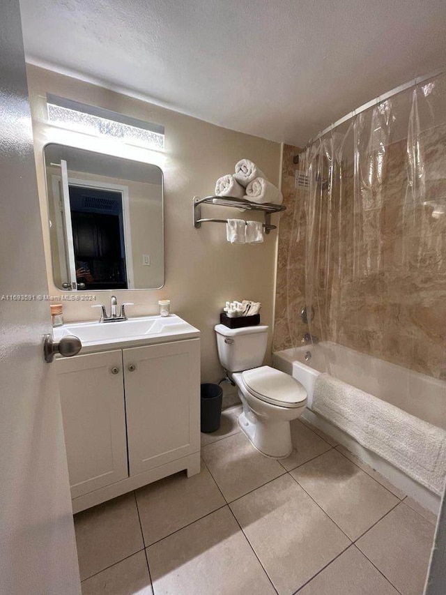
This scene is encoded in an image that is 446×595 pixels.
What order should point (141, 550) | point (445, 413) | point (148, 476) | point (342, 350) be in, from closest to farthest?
1. point (141, 550)
2. point (148, 476)
3. point (445, 413)
4. point (342, 350)

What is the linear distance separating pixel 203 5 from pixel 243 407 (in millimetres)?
2289

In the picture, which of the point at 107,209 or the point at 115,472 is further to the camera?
the point at 107,209

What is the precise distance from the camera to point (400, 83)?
132 centimetres

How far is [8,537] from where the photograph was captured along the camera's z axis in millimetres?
322

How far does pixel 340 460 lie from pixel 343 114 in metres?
2.28

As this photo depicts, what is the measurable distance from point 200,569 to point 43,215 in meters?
1.82

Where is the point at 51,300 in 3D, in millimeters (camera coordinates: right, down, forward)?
(-992, 16, 1338)

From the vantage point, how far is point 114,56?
114cm

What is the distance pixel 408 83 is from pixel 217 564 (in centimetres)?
235

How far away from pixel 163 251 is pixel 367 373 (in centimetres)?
185

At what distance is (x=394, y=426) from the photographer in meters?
1.26

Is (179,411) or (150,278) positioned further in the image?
(150,278)

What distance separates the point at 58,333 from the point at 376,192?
81.4 inches

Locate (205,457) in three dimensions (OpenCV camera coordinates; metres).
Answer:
(-0.11, 1.03, 1.48)

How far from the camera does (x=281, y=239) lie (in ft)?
6.55

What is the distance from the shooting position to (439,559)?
354mm

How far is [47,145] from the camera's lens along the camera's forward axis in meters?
1.24

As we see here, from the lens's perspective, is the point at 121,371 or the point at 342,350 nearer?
the point at 121,371

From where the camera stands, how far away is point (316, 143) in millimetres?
1709

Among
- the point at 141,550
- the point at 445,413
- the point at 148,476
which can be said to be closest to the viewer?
the point at 141,550

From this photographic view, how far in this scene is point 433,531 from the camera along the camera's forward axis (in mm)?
1141

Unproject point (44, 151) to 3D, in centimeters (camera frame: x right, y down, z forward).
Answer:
(-96, -78, 124)
